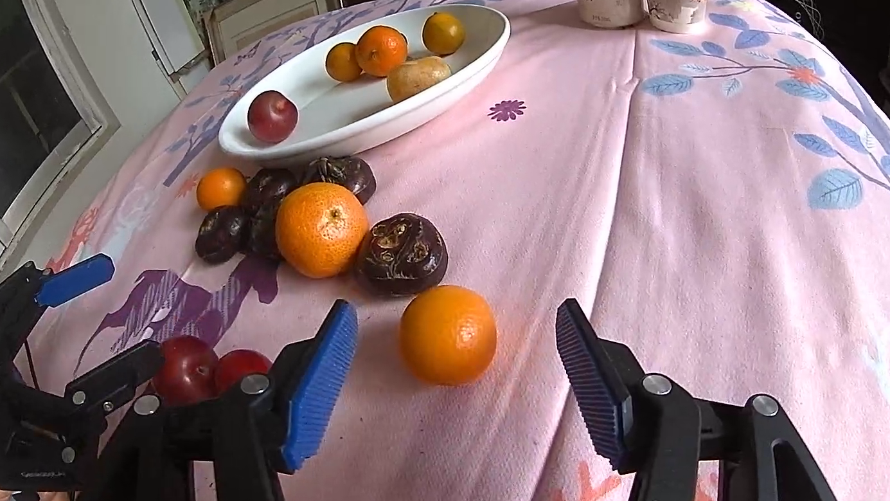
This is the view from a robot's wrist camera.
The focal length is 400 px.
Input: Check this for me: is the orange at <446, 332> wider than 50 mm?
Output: no
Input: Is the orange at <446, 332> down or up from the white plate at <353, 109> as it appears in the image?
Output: down
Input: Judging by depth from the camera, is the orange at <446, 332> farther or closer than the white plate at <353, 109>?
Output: closer
